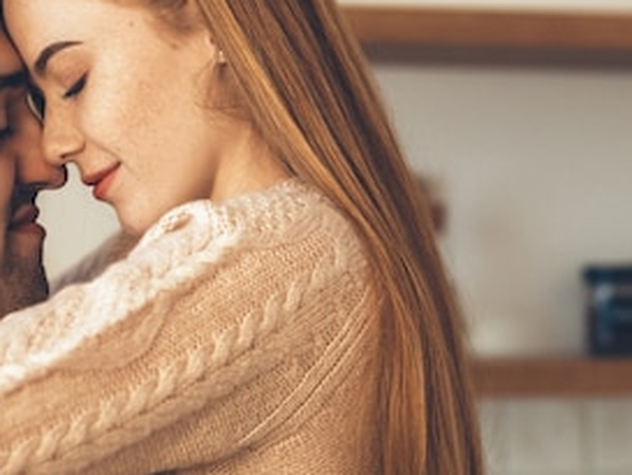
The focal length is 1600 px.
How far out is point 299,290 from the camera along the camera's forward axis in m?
1.10

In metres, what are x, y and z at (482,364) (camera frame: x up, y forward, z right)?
(-0.16, 2.07, 0.22)

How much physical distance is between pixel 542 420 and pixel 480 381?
349 mm

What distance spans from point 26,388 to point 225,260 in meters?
0.17

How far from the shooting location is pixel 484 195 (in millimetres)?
2324

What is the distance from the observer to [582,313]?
2360 mm

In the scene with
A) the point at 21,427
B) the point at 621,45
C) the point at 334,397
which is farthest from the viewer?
the point at 621,45

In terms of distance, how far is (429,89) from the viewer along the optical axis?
90.9 inches

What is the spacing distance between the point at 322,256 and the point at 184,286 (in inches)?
5.0

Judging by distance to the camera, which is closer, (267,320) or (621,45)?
(267,320)

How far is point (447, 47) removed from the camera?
6.77 ft

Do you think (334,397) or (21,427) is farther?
(334,397)

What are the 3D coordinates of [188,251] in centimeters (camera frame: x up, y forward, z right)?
(-1, 106, -8)

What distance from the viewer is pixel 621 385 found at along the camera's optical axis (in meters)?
2.10

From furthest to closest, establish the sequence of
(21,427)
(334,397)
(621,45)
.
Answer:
(621,45) → (334,397) → (21,427)

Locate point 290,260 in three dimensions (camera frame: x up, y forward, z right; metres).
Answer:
(-0.02, 1.10, -0.02)

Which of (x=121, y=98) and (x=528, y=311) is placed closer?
(x=121, y=98)

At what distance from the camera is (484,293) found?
2325 millimetres

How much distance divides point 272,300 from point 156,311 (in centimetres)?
9

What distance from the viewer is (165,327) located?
1.03m

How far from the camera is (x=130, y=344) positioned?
3.31 ft

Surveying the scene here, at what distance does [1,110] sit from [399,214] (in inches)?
12.3

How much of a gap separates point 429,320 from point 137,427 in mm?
272
